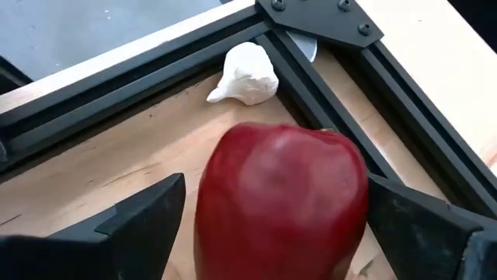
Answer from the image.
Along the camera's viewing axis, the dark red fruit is 83 millimetres out.
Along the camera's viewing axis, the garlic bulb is 135 millimetres out.
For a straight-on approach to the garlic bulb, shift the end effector 16 millimetres left and 42 millimetres up.
